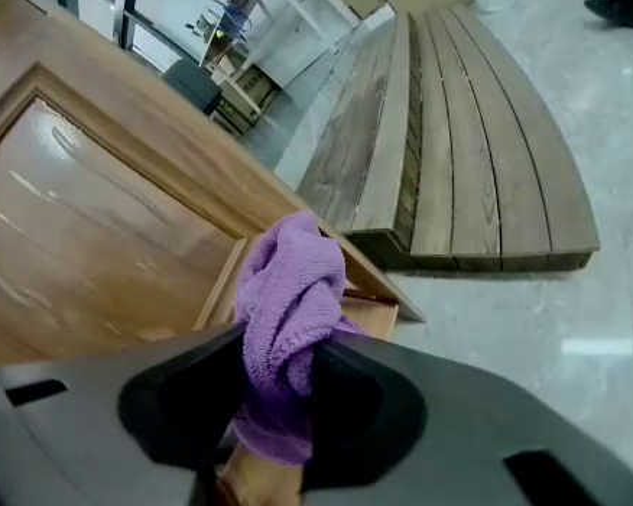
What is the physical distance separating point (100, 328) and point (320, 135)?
0.84 metres

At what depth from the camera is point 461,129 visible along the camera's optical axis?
1.550ft

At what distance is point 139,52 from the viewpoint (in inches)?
73.46

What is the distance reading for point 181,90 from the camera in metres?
1.11

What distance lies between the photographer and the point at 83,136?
0.244 feet

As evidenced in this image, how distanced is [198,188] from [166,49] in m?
3.96

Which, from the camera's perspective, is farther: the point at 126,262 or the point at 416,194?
the point at 416,194

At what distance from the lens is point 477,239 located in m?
0.36

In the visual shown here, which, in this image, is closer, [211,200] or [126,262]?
[126,262]

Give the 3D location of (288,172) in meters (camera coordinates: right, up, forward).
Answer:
(-0.087, 0.257, 0.660)

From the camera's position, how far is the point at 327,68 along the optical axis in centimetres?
92.5

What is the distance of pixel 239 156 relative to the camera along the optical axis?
0.476ft

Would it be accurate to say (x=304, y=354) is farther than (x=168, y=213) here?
No

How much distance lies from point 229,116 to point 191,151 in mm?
2125

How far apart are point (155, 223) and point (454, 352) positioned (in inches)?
19.92

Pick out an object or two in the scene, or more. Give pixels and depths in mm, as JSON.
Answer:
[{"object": "purple terry cloth", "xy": [292, 291], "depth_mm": 90}]

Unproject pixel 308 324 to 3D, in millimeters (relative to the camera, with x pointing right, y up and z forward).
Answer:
(-3, -28, 84)

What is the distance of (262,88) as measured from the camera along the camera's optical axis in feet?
5.79
